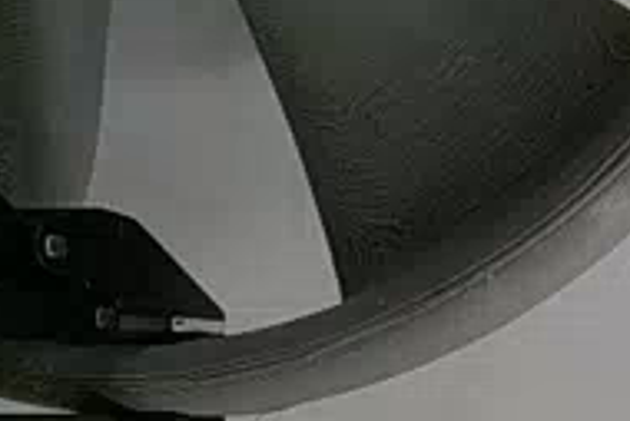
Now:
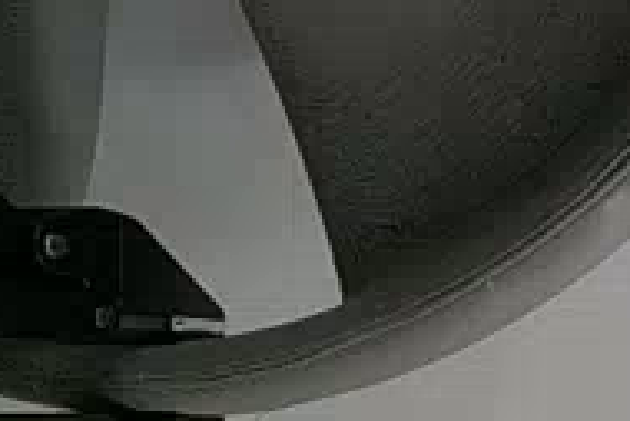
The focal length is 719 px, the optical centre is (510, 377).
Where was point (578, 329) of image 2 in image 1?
[567, 308]
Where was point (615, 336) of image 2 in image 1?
[601, 314]
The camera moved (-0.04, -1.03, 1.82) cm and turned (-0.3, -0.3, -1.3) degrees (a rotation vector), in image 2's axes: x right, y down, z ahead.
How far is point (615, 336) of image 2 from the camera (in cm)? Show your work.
Match in image 1: (601, 314)
Lens distortion: small
With the camera's turn undone = (601, 314) rotated by (0.3, 0.3, 1.3) degrees = (606, 312)
Disparity in y = 312 - 336 = -24 px
Pixels from centre = 312 - 377 = -65 px
Depth = (focal length * move down - pixels from centre * move ahead) / disparity = (719 * (-1.03) - (-65) * 1.82) / (-24) = (-740.57 - (-118.3)) / (-24) = -622.27 / (-24) = 25.9 cm
